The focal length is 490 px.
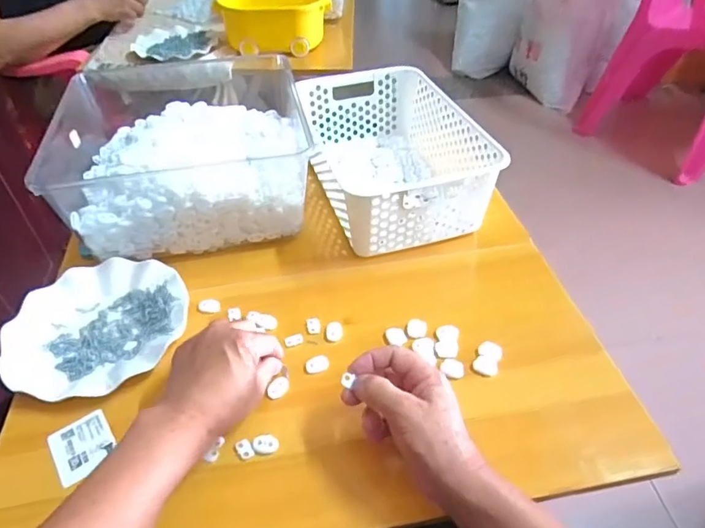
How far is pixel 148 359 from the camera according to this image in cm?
49.9

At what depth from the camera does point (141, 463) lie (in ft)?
1.13

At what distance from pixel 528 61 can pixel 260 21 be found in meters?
1.28

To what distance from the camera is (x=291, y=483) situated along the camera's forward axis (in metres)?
0.43

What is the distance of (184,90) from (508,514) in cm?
106.7

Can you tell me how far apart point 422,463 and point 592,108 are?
1.73 meters

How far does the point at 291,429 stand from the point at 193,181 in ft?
0.97

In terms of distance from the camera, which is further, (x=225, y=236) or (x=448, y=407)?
(x=225, y=236)

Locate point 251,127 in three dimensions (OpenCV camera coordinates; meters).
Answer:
(-0.134, -0.181, 0.650)

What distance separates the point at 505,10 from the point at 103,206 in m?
1.87

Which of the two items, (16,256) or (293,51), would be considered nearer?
(16,256)

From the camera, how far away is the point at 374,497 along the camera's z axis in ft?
1.35

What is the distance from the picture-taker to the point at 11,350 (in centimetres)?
50.4

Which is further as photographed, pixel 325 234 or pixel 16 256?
pixel 16 256

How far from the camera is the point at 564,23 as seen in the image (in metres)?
1.81

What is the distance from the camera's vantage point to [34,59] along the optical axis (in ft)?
3.60

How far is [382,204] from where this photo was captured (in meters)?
0.55

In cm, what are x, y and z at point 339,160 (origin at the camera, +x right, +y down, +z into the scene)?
(-2.1, -16.4, 77.8)

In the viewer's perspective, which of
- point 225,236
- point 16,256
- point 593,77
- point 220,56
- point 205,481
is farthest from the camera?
point 593,77

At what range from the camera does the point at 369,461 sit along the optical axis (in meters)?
0.43

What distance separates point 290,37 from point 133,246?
679 mm

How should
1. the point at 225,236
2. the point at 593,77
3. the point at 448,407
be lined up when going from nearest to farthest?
the point at 448,407, the point at 225,236, the point at 593,77

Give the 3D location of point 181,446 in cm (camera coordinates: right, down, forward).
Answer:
(-12.8, 13.7, 36.7)
